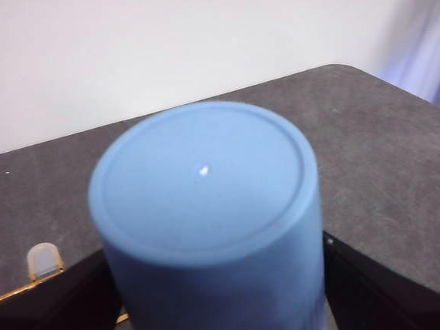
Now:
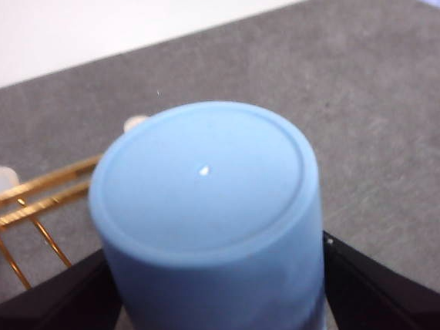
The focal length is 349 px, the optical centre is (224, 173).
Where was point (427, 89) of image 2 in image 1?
[384, 163]
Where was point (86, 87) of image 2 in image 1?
[92, 152]
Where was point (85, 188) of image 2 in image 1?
hidden
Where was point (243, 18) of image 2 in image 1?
[231, 92]
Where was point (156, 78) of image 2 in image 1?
hidden
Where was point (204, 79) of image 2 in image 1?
hidden
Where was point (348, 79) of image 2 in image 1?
[319, 152]
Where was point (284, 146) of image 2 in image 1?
moved
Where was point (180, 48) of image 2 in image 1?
hidden
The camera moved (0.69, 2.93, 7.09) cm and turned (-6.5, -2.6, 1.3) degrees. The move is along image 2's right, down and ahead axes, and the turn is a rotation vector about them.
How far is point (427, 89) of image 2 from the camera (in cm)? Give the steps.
In image 1: (384, 163)
Lens distortion: small
Corrected for the turn = (384, 163) rotated by (6.5, 2.6, -1.3) degrees = (405, 118)
Parallax in y = 118 - 89 = 29 px
Pixels from centre = 118 - 173 = -55 px
Depth = (focal length * move down - pixels from centre * move ahead) / parallax = (349 * 2.93 - (-55) * 7.09) / 29 = (1022.57 - (-389.95)) / 29 = 1412.52 / 29 = 48.7 cm
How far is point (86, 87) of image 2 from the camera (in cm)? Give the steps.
In image 1: (92, 152)
Lens distortion: small
Corrected for the turn = (92, 152) rotated by (6.5, 2.6, -1.3) degrees = (107, 115)
Parallax in y = 115 - 87 = 28 px
Pixels from centre = 115 - 173 = -58 px
Depth = (focal length * move down - pixels from centre * move ahead) / parallax = (349 * 2.93 - (-58) * 7.09) / 28 = (1022.57 - (-411.22)) / 28 = 1433.79 / 28 = 51.2 cm
